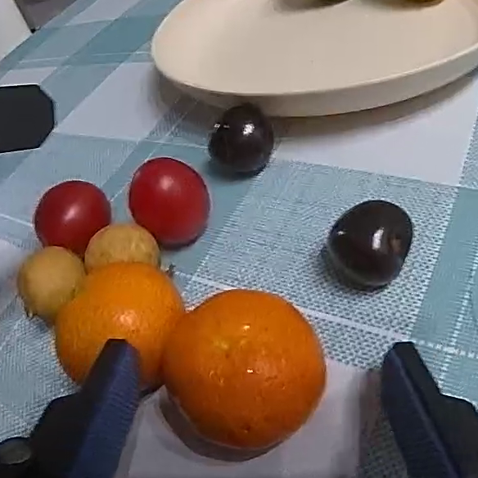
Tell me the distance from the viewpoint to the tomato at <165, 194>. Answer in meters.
0.167 m
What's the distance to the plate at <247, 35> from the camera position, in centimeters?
28.4 cm
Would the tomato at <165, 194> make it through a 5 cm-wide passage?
yep
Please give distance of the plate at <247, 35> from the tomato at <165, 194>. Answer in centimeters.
15.8 cm
